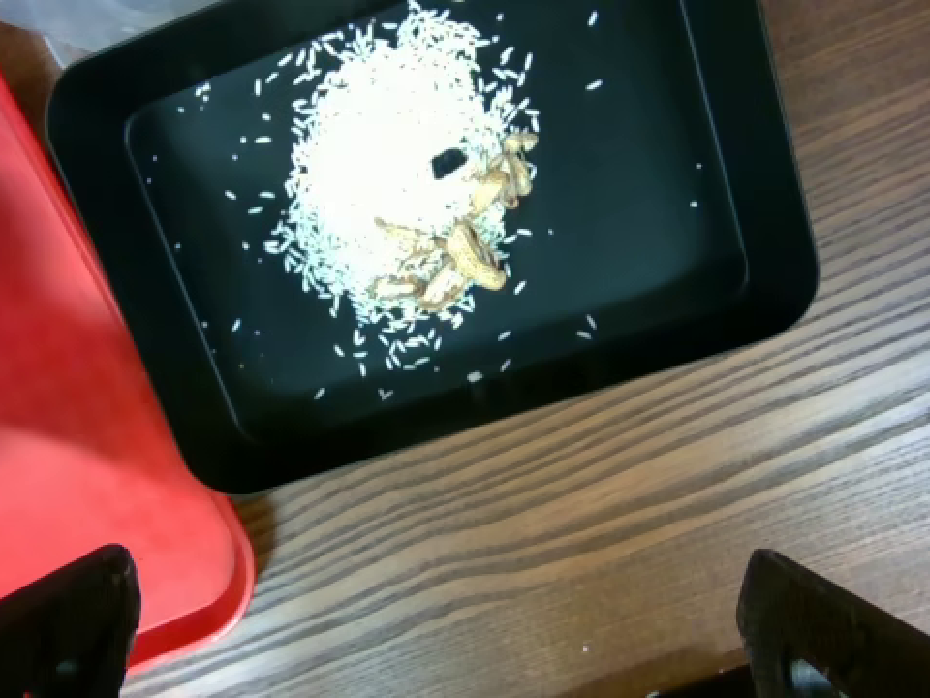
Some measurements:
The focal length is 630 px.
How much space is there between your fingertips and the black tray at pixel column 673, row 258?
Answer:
222 mm
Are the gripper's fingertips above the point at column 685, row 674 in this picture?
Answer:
yes
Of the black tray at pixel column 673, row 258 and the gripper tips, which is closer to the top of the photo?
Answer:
the black tray at pixel column 673, row 258
